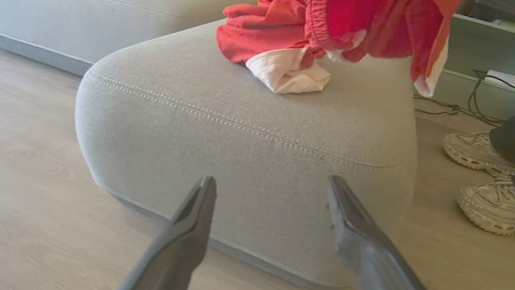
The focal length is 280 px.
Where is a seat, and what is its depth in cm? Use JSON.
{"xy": [270, 182], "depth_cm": 38.1}
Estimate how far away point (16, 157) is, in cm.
70.8
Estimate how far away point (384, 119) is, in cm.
40.7
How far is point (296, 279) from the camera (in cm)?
49.8
